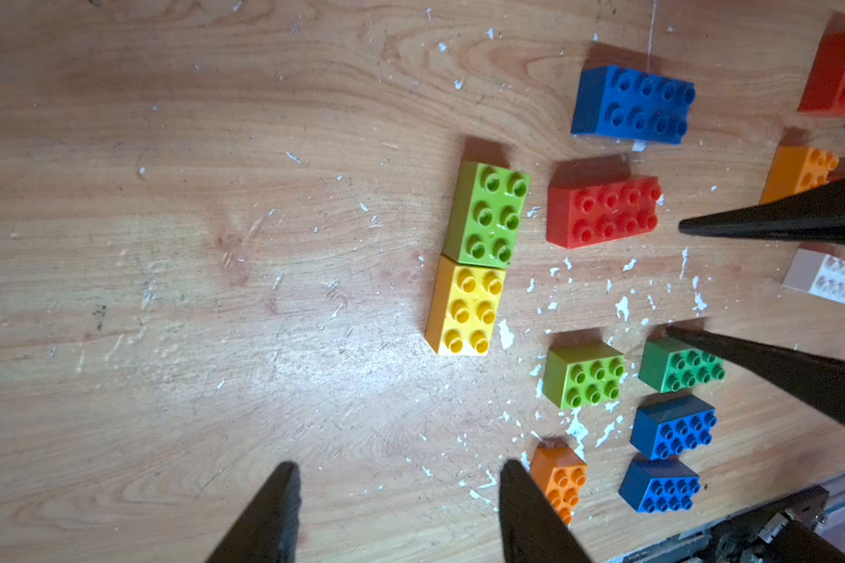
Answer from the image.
The estimated width of the lime-green studded plastic brick seen at (492, 189) is 0.036 m.
The true length of the blue two-by-four plastic brick seen at (631, 104), not its pixel size, is 0.067 m.
From the lime-green studded plastic brick seen at (492, 189) to the yellow studded plastic brick seen at (466, 285) it is 0.048 m.
The true width of the yellow studded plastic brick seen at (466, 285) is 0.036 m.
In camera coordinates, the yellow studded plastic brick seen at (466, 285) has a depth of 0.200 m.
